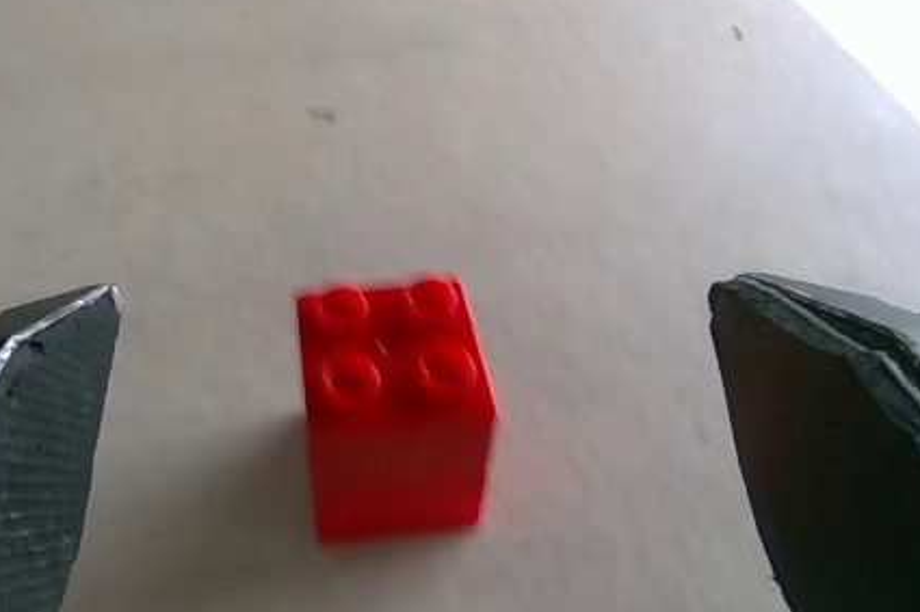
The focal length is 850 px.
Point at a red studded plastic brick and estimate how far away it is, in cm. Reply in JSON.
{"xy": [397, 388], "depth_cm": 13.7}
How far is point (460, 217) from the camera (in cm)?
21.7
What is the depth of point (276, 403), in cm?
17.8
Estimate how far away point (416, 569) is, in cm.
15.2
